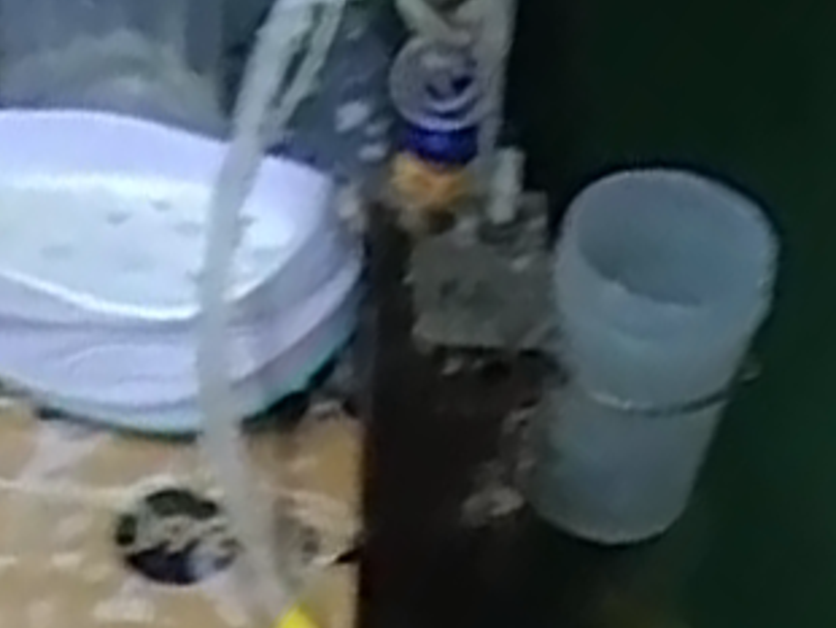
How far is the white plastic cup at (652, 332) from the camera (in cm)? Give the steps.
Opposite edges: (675, 168), (632, 543)
Real size ≈ 13.8 cm
Size in pixels = √((675 - 632)² + (543 - 168)²) = 377 px
Focal length ≈ 2020 px
Distance = focal length × real size / size in pixels = 2020 × 13.8 / 377 = 73.9 cm
